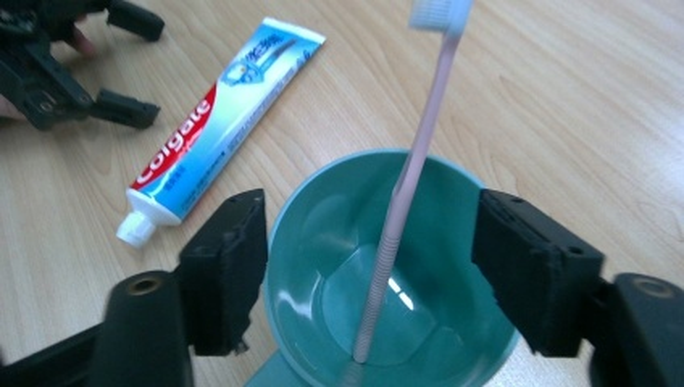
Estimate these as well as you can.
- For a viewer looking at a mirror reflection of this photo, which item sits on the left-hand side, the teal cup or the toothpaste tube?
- The teal cup
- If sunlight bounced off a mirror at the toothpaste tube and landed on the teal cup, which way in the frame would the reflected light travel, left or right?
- Right
